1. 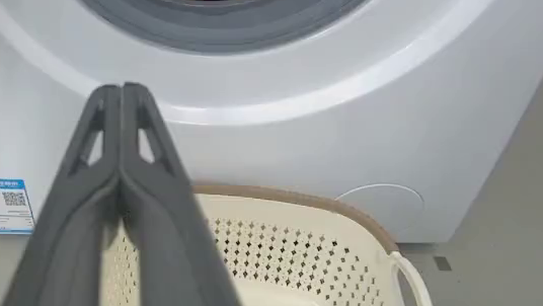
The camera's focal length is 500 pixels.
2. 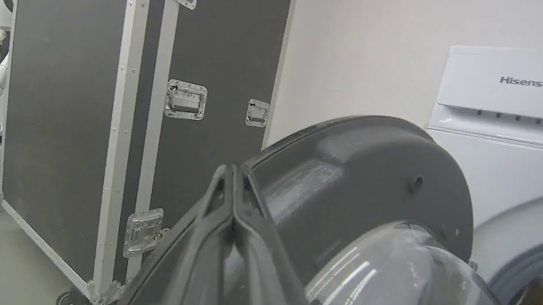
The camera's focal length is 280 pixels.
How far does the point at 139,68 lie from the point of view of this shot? 0.644 m
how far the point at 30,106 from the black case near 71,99 0.309 m
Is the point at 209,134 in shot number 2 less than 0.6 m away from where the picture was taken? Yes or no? no
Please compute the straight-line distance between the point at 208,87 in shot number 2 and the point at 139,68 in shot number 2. 0.248 m
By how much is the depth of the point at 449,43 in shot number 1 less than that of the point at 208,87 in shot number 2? 0.368 m
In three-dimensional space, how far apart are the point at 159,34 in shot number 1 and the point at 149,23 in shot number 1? 0.016 m
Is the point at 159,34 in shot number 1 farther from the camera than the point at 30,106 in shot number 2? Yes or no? no
